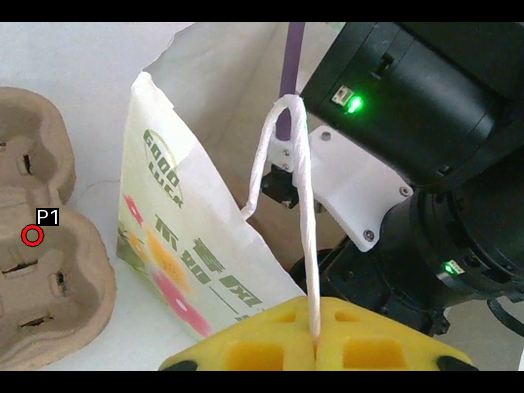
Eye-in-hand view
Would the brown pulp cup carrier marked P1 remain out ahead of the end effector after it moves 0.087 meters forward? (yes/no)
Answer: yes
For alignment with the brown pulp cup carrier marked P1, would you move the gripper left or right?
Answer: left
